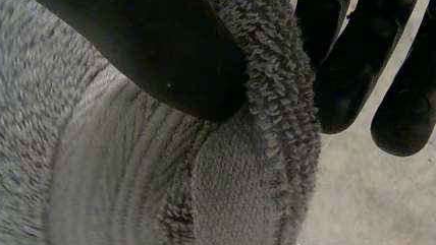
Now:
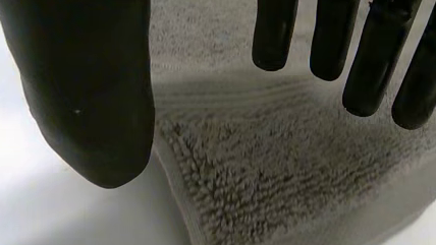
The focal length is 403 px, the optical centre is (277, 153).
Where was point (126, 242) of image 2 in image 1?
out of view
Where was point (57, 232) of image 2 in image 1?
out of view
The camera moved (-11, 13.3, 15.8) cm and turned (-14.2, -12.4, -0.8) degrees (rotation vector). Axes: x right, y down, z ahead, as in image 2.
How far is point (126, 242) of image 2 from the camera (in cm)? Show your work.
Same point in image 1: out of view, so can't triangulate
Depth by eye ~ 12.9 cm
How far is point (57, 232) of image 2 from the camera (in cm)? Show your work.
Same point in image 1: out of view, so can't triangulate
Depth by eye ~ 12.2 cm
